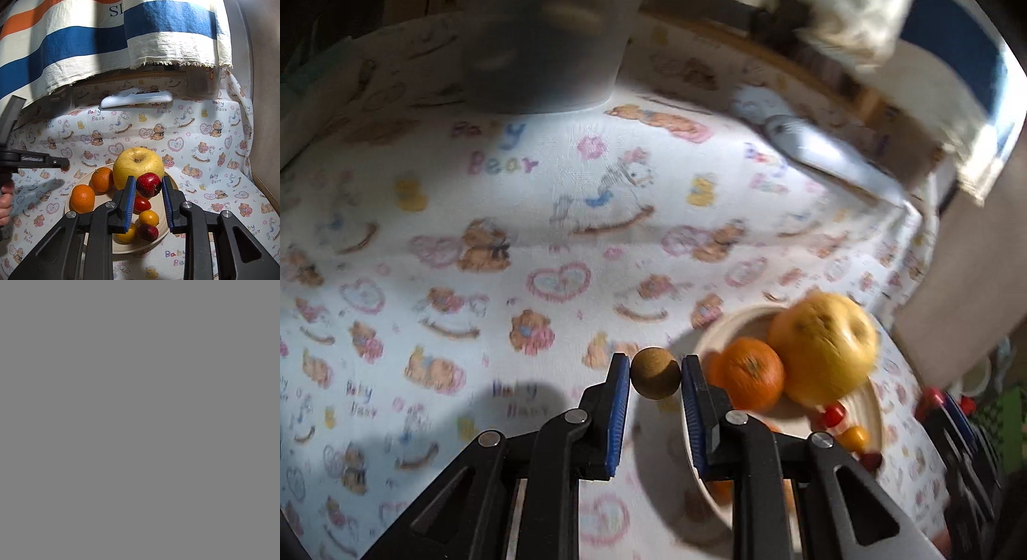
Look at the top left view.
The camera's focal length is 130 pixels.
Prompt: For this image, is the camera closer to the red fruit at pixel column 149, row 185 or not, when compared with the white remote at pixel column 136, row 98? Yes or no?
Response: yes

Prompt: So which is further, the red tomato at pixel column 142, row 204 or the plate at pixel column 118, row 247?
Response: the red tomato

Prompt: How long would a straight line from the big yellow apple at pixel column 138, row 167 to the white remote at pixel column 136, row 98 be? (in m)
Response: ~0.123 m

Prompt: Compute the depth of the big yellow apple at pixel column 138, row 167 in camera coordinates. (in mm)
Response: ~190 mm

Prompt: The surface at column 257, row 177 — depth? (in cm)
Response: ~20.8 cm

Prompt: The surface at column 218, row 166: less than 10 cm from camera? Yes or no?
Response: no

